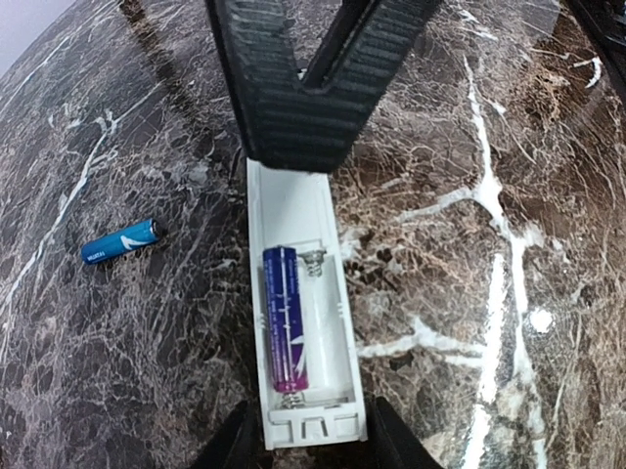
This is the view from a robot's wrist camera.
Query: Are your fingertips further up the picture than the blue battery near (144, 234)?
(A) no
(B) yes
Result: A
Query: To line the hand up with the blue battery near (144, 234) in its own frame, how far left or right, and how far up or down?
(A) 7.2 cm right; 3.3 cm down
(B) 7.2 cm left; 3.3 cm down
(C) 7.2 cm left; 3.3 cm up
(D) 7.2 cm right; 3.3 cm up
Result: C
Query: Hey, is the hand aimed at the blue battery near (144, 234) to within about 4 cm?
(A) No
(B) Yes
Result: A
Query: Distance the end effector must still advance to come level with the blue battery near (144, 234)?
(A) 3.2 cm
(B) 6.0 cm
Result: B
